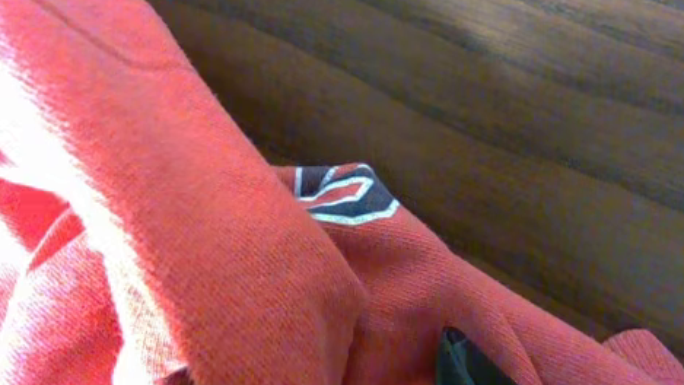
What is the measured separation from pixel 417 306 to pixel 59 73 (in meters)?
0.081

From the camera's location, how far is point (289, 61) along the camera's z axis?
0.369ft

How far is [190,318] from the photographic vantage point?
73 mm

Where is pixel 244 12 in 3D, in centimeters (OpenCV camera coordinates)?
(-2.3, -4.3, 11.3)

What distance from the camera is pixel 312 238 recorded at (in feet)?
0.293

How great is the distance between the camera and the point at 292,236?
8.7 cm

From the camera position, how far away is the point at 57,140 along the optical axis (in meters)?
0.081

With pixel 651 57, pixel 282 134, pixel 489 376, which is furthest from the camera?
pixel 282 134

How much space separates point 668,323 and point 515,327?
0.037 metres

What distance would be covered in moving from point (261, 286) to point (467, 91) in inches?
2.41

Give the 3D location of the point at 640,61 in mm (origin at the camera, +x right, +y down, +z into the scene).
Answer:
(61, -26, 95)

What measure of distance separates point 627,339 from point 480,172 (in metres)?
0.049

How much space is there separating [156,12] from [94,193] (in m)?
0.060

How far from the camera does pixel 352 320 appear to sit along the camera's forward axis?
91 millimetres

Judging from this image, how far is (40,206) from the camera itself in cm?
11.8

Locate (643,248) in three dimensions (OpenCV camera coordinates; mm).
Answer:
(65, 12, 102)

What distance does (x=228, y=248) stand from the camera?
8.1 centimetres

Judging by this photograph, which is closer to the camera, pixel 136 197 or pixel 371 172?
pixel 136 197

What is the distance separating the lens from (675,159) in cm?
9.7

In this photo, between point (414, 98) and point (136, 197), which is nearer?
point (136, 197)

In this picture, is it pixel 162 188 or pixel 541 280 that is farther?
pixel 541 280

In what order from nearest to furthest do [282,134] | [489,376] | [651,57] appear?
[489,376], [651,57], [282,134]

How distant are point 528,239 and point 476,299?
22 mm
